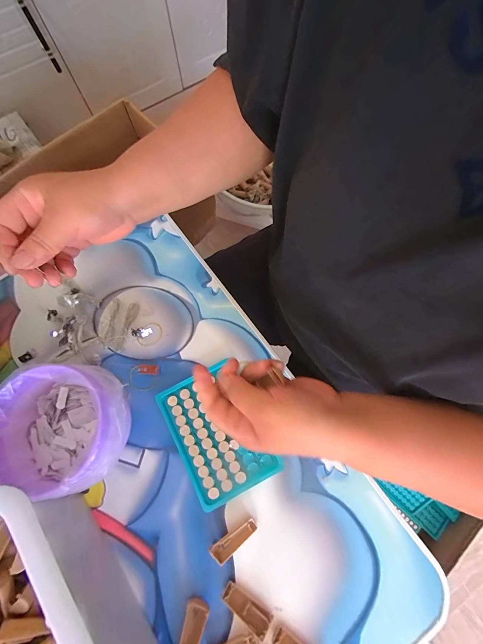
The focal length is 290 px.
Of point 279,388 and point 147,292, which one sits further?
point 147,292

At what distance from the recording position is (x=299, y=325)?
348 millimetres

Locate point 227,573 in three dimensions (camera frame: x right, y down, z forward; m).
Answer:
(-0.014, 0.249, 0.287)

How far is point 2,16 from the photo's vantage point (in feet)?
2.044

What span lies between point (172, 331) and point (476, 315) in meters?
0.292

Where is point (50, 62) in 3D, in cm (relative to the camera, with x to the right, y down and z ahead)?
(-47.3, -64.3, 72.1)

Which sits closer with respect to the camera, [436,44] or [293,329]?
[436,44]

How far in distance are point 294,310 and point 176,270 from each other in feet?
0.532

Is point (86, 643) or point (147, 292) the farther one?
point (147, 292)

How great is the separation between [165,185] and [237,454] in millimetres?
282

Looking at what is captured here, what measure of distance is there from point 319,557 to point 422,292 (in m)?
0.278

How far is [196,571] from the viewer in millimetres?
287

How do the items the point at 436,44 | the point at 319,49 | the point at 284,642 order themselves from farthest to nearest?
1. the point at 284,642
2. the point at 319,49
3. the point at 436,44

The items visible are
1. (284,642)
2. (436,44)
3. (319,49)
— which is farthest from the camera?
(284,642)

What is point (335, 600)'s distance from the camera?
0.923 feet

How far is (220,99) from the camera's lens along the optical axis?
0.277 m

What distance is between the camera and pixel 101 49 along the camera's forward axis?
783 mm

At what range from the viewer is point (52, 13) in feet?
2.176

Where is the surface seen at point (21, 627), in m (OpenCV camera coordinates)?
(-0.157, 0.219, 0.208)

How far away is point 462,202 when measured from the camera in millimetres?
165

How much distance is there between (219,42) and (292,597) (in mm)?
1333

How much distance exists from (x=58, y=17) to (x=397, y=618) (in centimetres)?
121.5

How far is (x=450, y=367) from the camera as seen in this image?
0.634 feet
